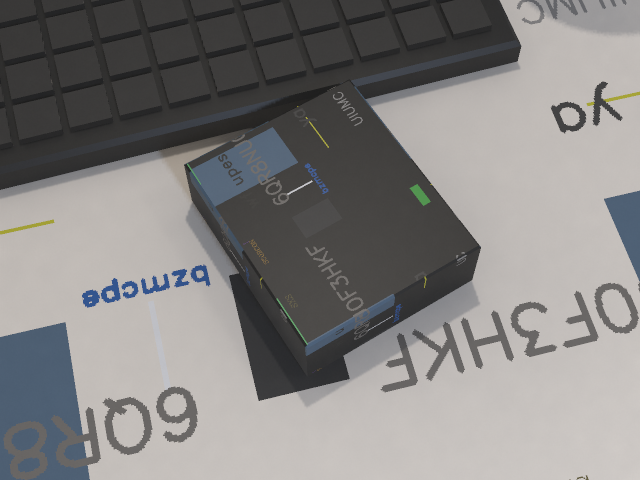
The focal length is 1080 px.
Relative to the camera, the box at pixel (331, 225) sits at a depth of 370 millimetres.
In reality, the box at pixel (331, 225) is 73 millimetres wide.
